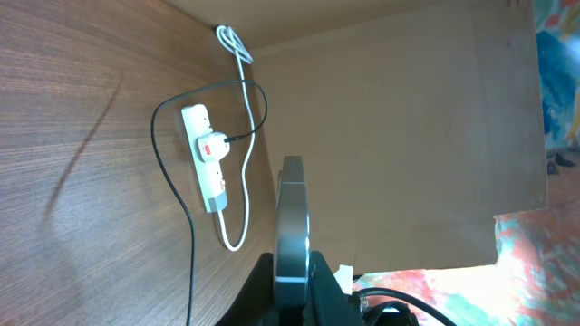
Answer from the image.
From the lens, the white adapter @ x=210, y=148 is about 20.1 inches away.
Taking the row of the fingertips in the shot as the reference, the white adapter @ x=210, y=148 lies above it.
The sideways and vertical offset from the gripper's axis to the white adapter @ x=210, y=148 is 5.5 inches left and 5.1 inches down.
